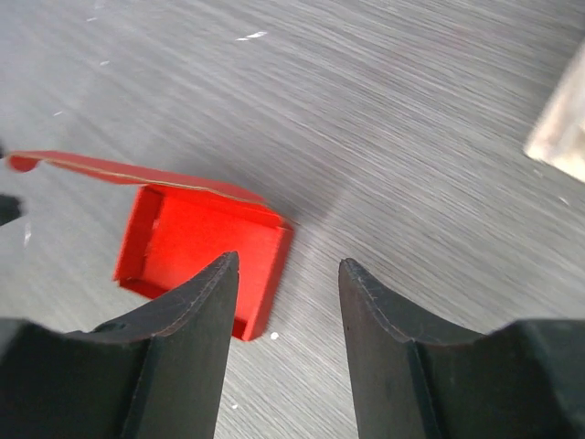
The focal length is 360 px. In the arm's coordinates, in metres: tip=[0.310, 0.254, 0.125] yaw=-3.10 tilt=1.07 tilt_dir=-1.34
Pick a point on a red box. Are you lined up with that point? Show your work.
Red box: pixel (187, 219)
Going straight down, the gripper lands at: (340, 269)
Error right in the image ≈ -0.126 m
Error up in the image ≈ 0.040 m
Image right, in the arm's axes = (cos(yaw), sin(yaw)) = (cos(-3.10), sin(-3.10)) = (-0.999, -0.042)
Image up, in the arm's axes = (-sin(yaw), cos(yaw)) = (0.042, -0.999)
Move = error right * image right + error up * image up = -0.126 * (-0.999, -0.042) + 0.040 * (0.042, -0.999) = (0.128, -0.035) m
Goal = tip + move = (0.310, 0.254) + (0.128, -0.035) = (0.438, 0.219) m
Distance to move = sqrt(0.128^2 + (-0.035)^2) = 0.133 m
Lined up (within 0.02 m)? 0.133 >= 0.02, so no
